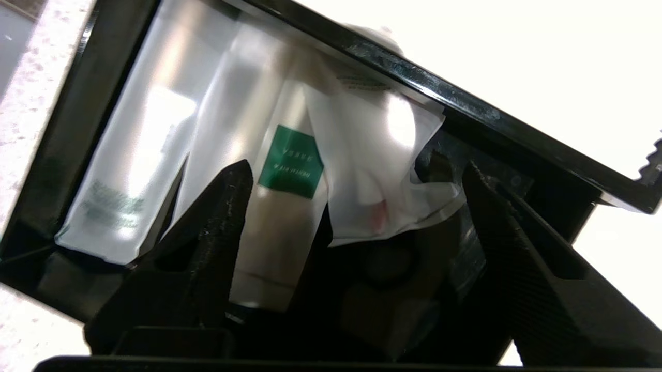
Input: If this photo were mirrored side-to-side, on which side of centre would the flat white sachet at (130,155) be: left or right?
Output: right
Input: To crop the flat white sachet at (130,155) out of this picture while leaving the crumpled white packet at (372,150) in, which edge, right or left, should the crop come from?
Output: left
